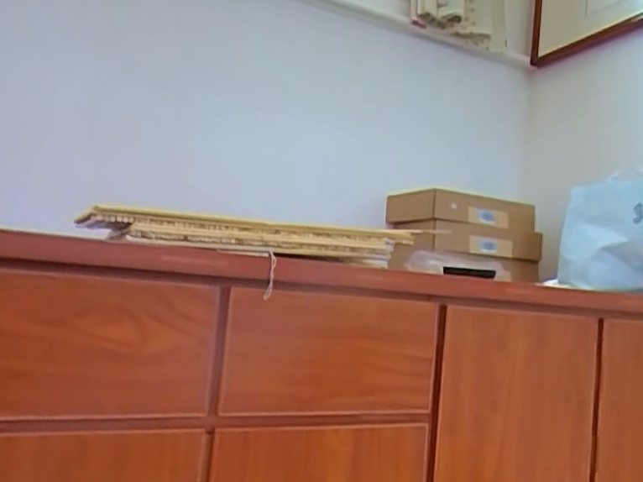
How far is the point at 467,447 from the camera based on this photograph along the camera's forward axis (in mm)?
1005

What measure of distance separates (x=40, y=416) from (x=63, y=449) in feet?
0.169

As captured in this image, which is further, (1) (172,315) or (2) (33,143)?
(2) (33,143)

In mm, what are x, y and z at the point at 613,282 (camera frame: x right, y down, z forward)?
(683, 97, 1337)

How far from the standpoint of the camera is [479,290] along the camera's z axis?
1.012 meters

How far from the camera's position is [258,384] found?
0.866 metres

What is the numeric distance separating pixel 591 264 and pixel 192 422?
3.155 feet

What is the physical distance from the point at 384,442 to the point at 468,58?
102.7 cm

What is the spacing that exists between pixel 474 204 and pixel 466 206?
0.070ft

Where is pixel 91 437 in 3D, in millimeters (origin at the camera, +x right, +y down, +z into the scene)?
(-301, 258, 748)

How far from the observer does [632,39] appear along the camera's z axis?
5.253 ft

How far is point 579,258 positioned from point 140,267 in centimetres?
98.9

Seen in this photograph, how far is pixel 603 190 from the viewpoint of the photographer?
1.375 meters

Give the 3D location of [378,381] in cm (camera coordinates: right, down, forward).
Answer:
(9.4, 23.3, 94.4)

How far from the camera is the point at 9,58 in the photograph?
1677 mm

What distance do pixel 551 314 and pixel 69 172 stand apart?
4.950ft

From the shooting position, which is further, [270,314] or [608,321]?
[608,321]

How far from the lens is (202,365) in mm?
827

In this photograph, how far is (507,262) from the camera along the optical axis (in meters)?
1.499

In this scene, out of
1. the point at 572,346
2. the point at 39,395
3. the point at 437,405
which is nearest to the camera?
the point at 39,395

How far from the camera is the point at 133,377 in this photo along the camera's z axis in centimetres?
77.4

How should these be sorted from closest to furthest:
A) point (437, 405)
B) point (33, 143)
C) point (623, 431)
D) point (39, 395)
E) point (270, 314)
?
point (39, 395) → point (270, 314) → point (437, 405) → point (623, 431) → point (33, 143)

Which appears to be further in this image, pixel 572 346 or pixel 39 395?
pixel 572 346
